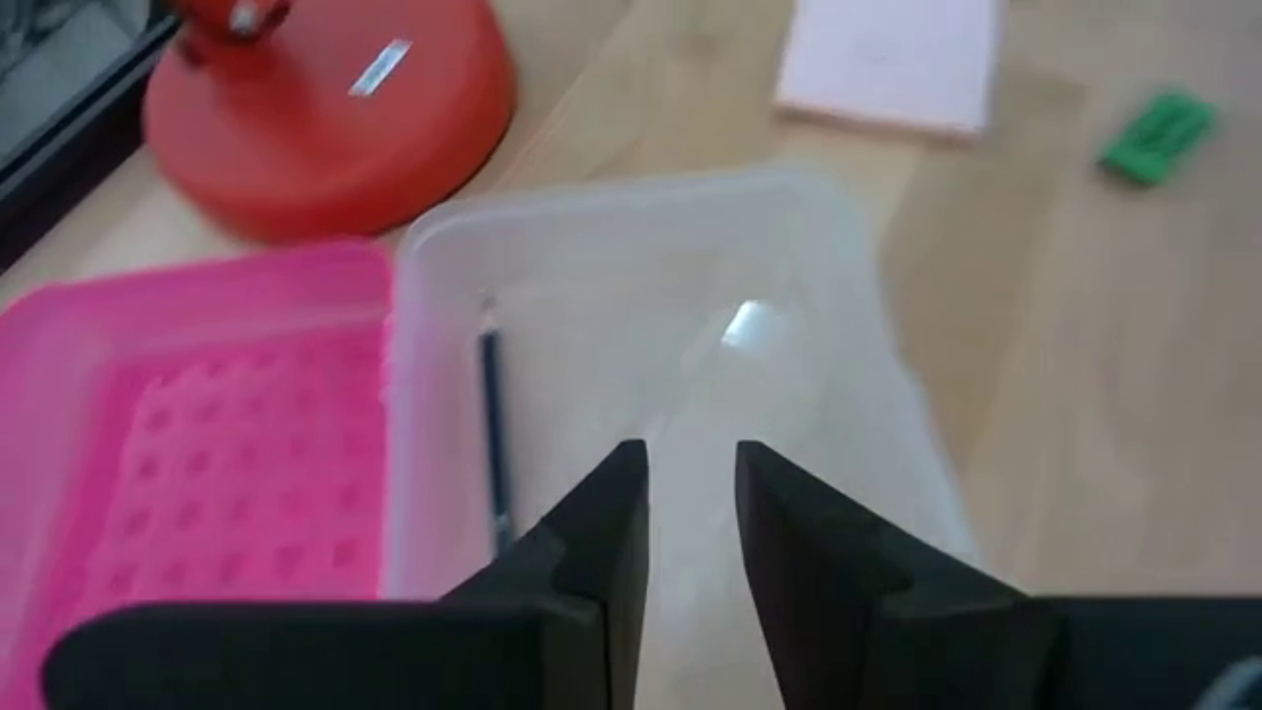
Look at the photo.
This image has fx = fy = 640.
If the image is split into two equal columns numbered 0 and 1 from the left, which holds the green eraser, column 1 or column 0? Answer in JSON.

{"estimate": "column 1"}

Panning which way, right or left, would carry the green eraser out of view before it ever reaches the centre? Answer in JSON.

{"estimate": "left"}

